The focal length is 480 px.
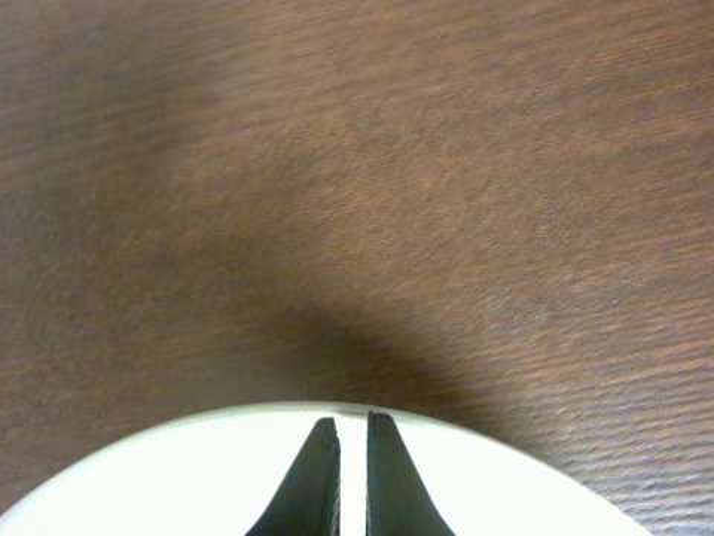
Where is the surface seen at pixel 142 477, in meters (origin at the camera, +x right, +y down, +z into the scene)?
(-0.065, 0.063, 0.143)

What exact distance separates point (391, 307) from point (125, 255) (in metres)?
0.090

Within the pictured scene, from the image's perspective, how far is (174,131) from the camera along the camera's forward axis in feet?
0.544

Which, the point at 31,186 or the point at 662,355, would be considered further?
the point at 31,186

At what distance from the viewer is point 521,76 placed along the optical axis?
161mm

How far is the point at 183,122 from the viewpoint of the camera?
166 mm

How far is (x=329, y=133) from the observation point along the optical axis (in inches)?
6.36

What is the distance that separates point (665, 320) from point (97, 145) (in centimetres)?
19.3

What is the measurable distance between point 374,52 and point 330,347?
0.101 m

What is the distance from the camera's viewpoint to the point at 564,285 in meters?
0.148

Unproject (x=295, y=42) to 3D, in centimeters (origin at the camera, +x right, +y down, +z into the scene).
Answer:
(-2.2, -7.9, 16.9)

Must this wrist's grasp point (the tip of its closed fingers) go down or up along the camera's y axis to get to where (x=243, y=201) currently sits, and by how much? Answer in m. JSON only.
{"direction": "up", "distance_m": 0.057}

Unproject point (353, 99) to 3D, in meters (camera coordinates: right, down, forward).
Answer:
(-0.001, -0.057, 0.163)

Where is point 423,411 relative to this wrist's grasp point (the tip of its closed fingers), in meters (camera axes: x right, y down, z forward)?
(0.023, 0.008, 0.049)

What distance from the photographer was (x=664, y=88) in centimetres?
15.6

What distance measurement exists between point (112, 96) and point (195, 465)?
13.1 cm

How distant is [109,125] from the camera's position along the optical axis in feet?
0.551

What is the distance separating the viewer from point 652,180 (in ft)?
0.497

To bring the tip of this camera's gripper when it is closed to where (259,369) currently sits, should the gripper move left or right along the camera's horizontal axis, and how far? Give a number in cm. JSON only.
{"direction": "left", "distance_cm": 2.7}

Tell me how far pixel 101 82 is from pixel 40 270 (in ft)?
0.232

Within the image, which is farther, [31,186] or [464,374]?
[31,186]

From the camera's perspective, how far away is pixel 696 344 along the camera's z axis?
14.2cm

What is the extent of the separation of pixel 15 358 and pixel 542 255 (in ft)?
0.568

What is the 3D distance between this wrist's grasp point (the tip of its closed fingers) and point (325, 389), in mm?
52
